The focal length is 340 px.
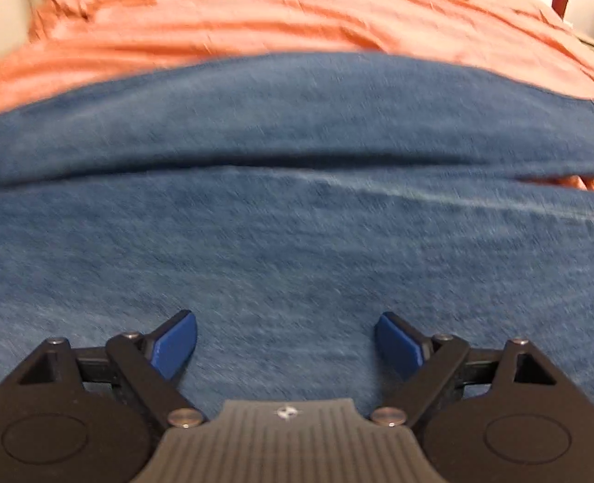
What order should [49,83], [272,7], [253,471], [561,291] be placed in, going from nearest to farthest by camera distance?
1. [253,471]
2. [561,291]
3. [49,83]
4. [272,7]

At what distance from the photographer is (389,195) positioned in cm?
19.1

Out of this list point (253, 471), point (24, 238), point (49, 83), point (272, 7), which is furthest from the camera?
point (272, 7)

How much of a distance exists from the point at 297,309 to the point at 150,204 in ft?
0.351

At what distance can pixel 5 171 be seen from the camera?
239mm

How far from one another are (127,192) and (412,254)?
0.170 metres

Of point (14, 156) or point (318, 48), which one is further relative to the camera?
point (318, 48)

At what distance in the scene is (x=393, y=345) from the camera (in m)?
0.112

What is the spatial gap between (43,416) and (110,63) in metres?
0.464

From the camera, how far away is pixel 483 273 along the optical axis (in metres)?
0.162

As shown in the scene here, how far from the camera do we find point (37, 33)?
694 millimetres

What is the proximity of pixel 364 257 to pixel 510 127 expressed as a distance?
0.704 ft

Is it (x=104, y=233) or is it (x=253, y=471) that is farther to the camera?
(x=104, y=233)

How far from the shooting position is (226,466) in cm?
4.5

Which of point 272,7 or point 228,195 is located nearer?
point 228,195

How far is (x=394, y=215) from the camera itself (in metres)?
0.184

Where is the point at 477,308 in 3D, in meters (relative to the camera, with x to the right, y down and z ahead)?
(0.088, 0.033, 0.151)

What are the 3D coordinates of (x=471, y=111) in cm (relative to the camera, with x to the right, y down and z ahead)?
(16.2, -11.8, 27.6)

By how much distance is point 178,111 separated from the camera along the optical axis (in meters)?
0.283

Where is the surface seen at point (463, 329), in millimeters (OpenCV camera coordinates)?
(78, 41, 146)

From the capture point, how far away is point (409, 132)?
25.3 centimetres

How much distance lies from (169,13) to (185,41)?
0.242 meters

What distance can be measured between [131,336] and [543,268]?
7.87 inches
